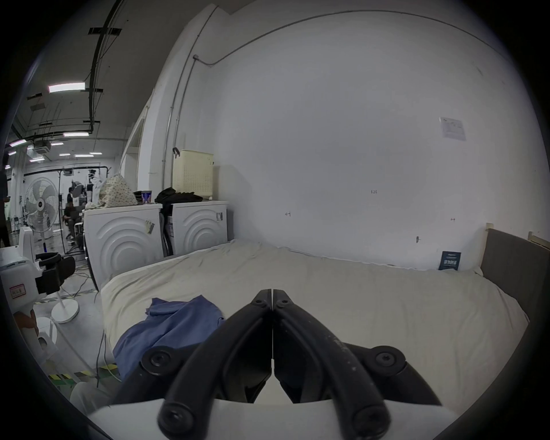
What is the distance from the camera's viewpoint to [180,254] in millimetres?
1080

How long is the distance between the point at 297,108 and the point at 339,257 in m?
1.234

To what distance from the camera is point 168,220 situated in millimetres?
1058

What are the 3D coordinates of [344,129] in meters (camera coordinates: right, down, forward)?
(0.495, -0.648, 0.980)

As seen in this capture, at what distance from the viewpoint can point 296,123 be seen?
1164 mm

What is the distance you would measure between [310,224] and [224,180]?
105.7cm

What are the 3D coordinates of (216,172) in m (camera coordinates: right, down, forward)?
(-0.676, -0.548, 1.744)

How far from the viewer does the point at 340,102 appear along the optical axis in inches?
37.53

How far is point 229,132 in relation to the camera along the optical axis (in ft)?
5.182

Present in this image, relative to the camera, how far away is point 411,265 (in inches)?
32.04

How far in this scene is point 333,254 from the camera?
3.685 feet

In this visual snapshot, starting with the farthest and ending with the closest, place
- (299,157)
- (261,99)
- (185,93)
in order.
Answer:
(185,93) → (261,99) → (299,157)

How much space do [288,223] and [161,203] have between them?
1.010 metres

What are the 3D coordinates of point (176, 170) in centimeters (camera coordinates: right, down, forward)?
(-95.8, -48.4, 135.3)

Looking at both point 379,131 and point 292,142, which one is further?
point 292,142

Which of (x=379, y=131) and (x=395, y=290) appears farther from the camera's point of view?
(x=379, y=131)

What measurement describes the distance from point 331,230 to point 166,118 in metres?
2.312

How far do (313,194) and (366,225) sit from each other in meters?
0.443

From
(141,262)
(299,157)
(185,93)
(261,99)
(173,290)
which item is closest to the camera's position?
(173,290)

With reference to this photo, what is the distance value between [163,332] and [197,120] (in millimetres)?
2505

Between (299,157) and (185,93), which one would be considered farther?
(185,93)

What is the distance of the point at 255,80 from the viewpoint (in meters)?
1.321

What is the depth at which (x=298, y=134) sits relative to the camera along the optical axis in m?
1.171
